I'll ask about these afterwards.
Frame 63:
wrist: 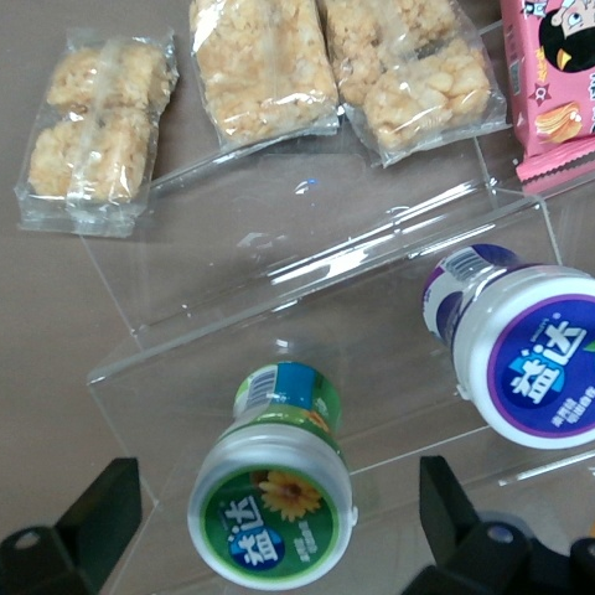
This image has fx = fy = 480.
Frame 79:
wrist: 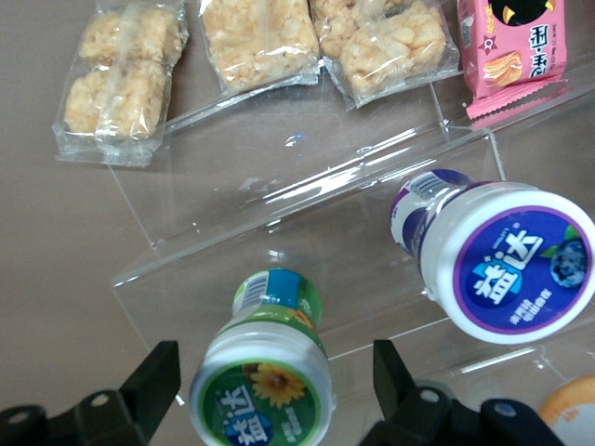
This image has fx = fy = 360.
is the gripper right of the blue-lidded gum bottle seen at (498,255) no
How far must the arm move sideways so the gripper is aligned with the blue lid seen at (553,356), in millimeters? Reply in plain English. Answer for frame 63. Probably 80 mm right.
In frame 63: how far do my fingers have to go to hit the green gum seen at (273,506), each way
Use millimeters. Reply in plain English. Shift 3 mm left, 14 mm down and 3 mm back.
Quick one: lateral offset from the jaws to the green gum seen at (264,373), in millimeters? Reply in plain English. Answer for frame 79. That's 4 mm left.
